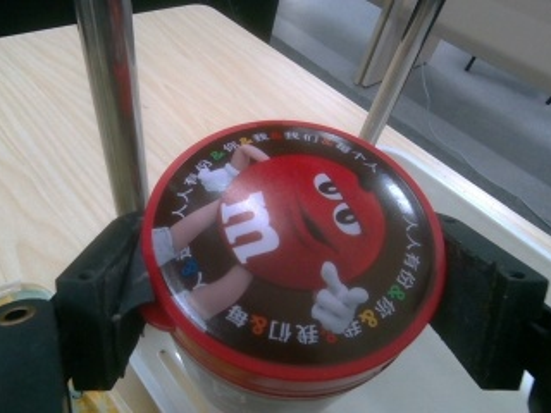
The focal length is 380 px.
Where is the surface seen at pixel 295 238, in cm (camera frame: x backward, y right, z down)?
(-7.8, 0.4, 0.7)

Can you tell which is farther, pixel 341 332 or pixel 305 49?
pixel 305 49

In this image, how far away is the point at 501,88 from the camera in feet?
6.878

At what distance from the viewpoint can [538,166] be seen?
1676mm

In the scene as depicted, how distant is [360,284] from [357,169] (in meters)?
0.029

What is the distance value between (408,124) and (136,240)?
176.9cm

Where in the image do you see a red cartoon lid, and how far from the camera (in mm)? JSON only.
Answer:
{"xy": [293, 246], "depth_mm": 76}

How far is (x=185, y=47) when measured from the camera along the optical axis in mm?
453

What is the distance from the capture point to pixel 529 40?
58.98 inches

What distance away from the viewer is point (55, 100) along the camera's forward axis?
1.121 feet

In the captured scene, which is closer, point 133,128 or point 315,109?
point 133,128

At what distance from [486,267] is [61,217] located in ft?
0.884

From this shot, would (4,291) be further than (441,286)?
Yes

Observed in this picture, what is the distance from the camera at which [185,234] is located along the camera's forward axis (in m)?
0.076

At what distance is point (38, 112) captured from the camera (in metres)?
0.325

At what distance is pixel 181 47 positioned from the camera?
1.479 feet

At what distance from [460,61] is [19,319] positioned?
258.1 centimetres

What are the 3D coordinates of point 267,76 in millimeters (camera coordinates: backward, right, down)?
(-444, -10, -154)
